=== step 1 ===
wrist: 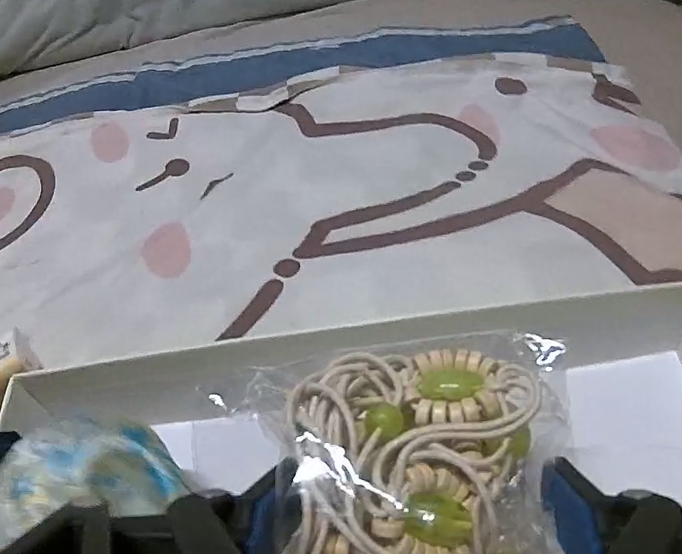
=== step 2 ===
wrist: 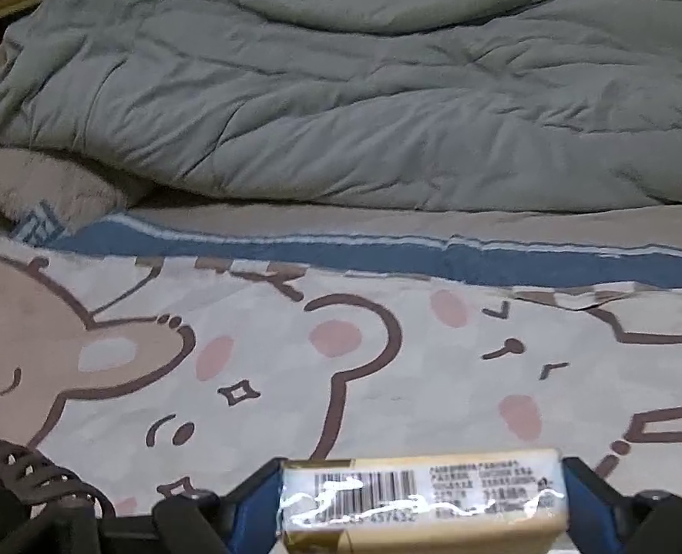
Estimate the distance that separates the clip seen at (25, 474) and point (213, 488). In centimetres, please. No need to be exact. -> about 19 cm
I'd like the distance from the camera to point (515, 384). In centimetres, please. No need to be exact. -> about 43 cm
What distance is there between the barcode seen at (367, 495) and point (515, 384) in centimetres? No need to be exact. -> about 33 cm
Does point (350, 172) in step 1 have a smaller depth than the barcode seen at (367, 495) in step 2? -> no
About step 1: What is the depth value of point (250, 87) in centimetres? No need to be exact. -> about 44 cm
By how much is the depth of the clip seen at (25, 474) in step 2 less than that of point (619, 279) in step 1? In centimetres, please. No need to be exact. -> 7 cm
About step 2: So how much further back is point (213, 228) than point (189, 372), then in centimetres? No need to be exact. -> about 24 cm
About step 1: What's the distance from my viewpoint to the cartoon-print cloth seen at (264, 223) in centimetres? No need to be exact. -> about 33 cm
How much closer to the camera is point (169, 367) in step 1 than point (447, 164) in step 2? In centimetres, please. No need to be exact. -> 46 cm
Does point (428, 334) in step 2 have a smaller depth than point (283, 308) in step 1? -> no
